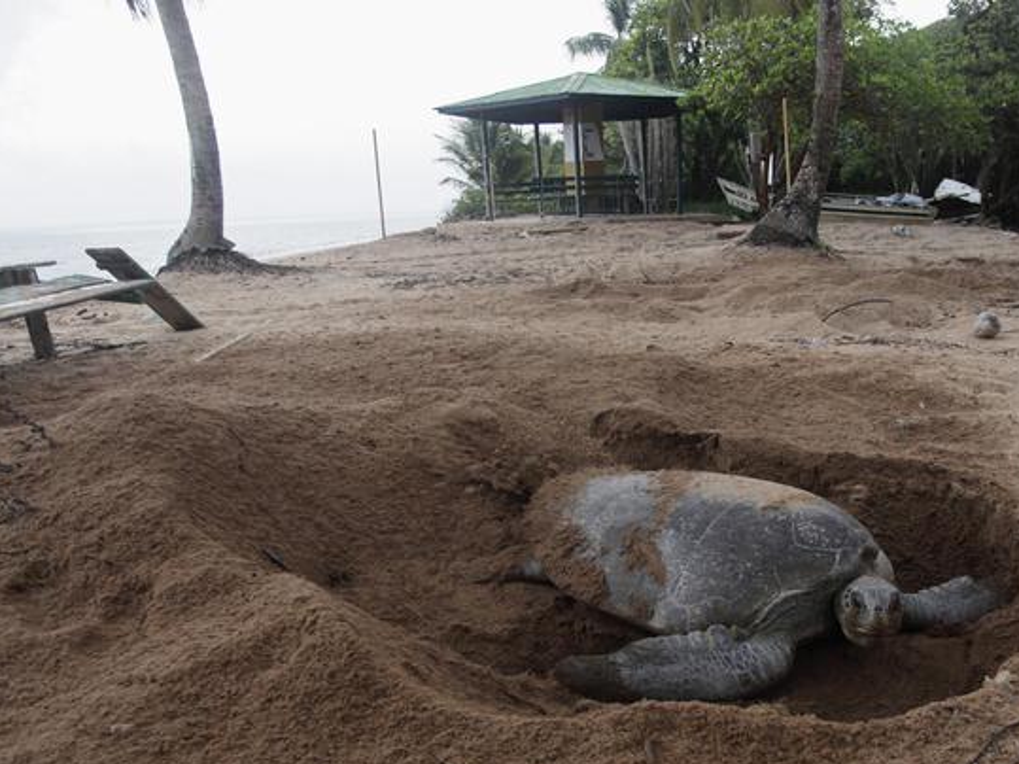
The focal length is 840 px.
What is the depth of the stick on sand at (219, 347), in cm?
459.8
